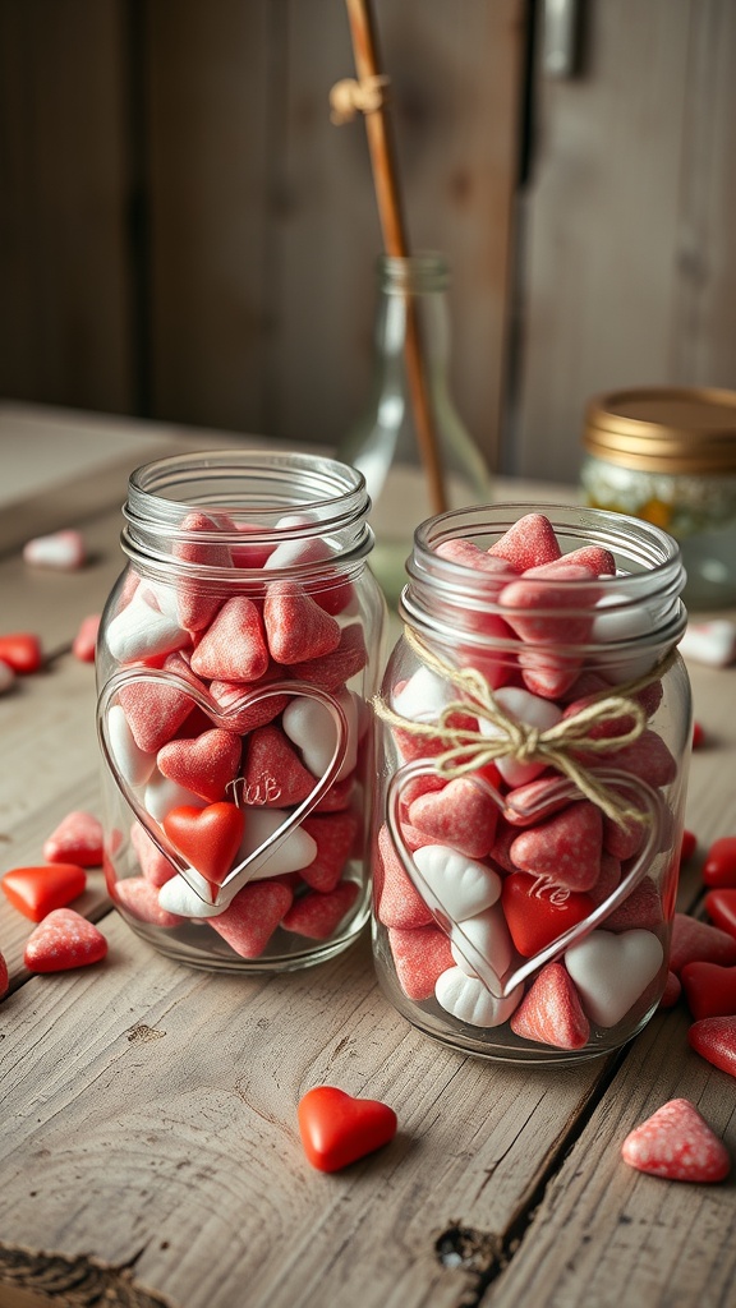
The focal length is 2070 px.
Prompt: What gripper opening do I need for the glass mason jar at x=530, y=779, in centimetres? Reply in plain English.
Response: Roughly 7.6 centimeters.

Prompt: Edge to edge, how wide is the candy heart on wooden surface at x=677, y=1146, in centimetres? Reply in plain English.
Response: That'd be about 2.5 centimeters.

Prompt: Am I right that the white heart candy at x=613, y=971 is wider than 1 centimeter?
Response: yep

